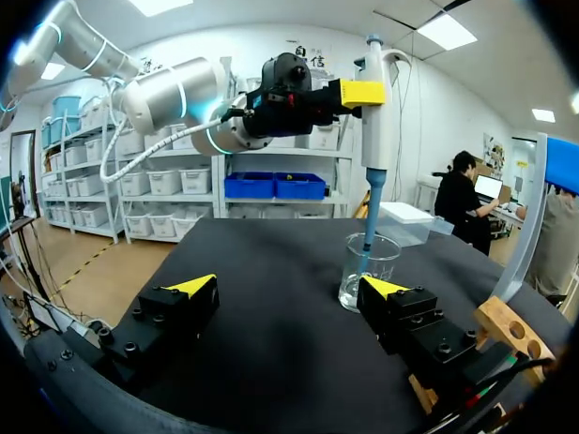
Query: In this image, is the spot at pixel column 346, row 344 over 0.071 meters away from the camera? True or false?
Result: true
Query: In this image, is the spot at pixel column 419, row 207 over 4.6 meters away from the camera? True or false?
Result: false
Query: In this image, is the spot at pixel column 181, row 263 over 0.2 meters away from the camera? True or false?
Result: true
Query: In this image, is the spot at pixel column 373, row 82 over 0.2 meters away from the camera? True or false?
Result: false
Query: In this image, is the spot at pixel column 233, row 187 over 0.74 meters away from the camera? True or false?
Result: true
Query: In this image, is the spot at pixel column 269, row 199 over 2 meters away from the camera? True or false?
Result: false
